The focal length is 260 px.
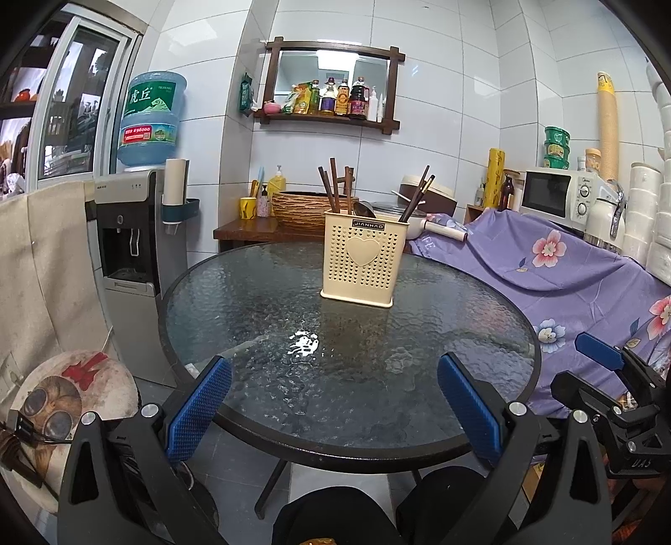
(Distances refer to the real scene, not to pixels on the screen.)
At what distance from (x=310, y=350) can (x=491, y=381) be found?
0.252m

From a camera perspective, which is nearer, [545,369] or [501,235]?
[545,369]

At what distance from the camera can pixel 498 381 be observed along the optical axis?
281mm

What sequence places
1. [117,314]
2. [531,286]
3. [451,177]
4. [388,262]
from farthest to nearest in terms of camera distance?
[451,177] > [117,314] > [531,286] > [388,262]

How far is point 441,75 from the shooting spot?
3.491 feet

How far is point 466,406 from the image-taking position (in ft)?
0.253

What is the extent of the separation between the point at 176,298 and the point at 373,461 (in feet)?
1.351

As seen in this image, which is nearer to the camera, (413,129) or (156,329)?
(156,329)

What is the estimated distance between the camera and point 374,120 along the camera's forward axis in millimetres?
1130

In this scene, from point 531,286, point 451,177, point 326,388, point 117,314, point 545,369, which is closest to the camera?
point 326,388

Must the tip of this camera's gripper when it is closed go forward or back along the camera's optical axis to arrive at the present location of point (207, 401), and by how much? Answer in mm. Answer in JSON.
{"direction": "back", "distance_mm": 43}

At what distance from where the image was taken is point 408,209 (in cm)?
44.0

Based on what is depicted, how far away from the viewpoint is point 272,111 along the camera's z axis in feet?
3.549

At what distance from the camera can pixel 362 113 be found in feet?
3.541

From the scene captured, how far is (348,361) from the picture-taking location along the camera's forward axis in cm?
31.7

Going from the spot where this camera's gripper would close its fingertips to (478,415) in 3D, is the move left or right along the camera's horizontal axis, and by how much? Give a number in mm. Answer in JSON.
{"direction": "right", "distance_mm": 48}

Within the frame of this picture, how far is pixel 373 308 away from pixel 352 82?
4.248 ft

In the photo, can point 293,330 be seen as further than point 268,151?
No

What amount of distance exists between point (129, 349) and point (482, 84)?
96.47 inches

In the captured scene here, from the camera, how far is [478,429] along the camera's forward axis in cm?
6.5

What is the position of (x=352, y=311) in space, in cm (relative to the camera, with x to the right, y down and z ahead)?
(3.0, 5.0, 44.3)

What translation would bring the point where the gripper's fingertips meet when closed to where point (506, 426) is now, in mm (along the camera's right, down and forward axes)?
(53, 10, -73)

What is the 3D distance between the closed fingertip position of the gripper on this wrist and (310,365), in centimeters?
18.5

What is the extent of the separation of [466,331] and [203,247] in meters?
1.047

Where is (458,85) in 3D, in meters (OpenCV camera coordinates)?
(0.749, -1.195, 1.082)

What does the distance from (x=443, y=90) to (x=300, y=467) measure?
199.5 cm

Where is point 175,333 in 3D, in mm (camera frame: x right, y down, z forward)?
(-230, 74, 315)
